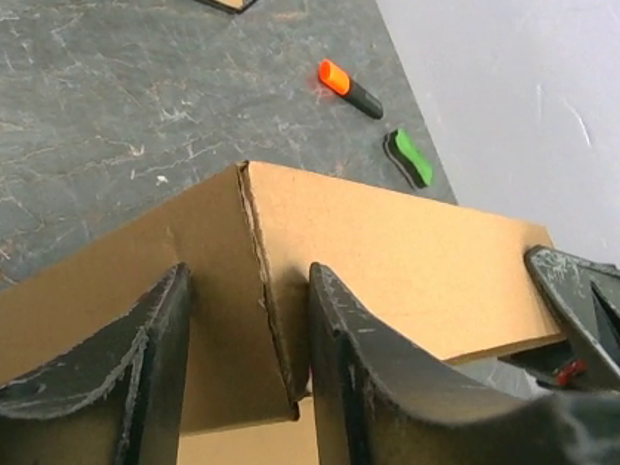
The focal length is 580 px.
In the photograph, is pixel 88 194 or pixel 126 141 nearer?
pixel 88 194

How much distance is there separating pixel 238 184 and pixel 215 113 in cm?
31.0

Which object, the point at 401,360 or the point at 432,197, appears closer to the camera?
the point at 401,360

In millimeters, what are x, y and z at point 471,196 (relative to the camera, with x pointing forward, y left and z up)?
(806, -217, 50)

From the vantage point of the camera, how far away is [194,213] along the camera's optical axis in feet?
0.50

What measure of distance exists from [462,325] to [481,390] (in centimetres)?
14.7

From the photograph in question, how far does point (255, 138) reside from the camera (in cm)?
47.0

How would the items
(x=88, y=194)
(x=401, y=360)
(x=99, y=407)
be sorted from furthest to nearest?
(x=88, y=194) → (x=401, y=360) → (x=99, y=407)

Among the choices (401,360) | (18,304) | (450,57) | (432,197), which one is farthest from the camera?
(450,57)

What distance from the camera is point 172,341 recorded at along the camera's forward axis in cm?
10.3

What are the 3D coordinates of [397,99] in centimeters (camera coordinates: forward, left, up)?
(74.7, -11.0, 16.9)

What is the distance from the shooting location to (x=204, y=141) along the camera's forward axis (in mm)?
418

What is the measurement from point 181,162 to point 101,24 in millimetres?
108

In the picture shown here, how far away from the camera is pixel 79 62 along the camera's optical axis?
1.146 feet

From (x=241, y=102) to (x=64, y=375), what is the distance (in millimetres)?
415

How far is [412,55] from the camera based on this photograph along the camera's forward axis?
2.753ft

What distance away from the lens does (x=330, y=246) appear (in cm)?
16.5

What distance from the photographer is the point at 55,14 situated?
0.35m

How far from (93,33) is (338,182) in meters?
0.27

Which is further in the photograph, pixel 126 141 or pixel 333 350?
pixel 126 141

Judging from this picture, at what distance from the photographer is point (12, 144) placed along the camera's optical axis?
0.960ft

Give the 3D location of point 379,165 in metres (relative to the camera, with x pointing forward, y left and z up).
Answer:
(0.637, -0.074, 0.073)

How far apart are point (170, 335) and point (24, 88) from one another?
26.9 cm
